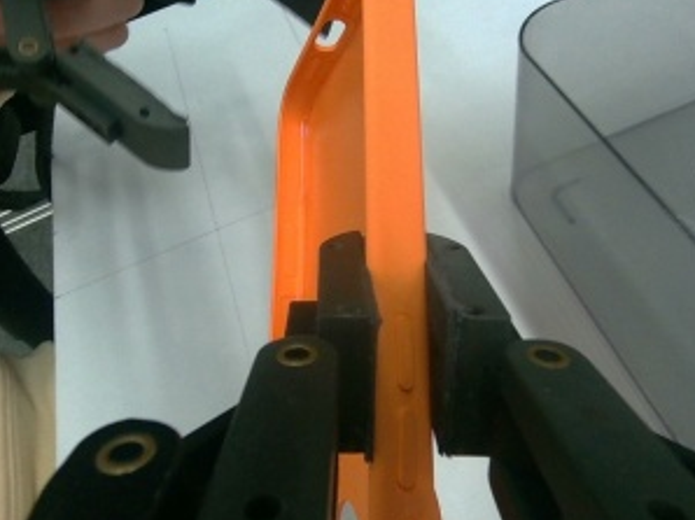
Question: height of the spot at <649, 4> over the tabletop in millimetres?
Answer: 80 mm.

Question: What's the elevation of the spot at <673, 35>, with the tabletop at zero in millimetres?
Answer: 57 mm.

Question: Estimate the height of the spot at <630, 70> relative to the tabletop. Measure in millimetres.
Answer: 47 mm.

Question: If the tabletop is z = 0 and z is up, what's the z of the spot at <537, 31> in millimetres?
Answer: 93 mm.

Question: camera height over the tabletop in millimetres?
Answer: 233 mm.

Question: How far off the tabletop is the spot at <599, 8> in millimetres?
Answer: 89 mm.

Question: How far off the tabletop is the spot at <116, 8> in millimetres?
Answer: 132 mm.

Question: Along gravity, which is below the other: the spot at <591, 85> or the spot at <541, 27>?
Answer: The spot at <591, 85>.

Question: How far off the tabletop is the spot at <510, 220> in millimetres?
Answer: 0 mm.

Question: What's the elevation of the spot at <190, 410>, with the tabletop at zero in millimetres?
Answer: 0 mm.

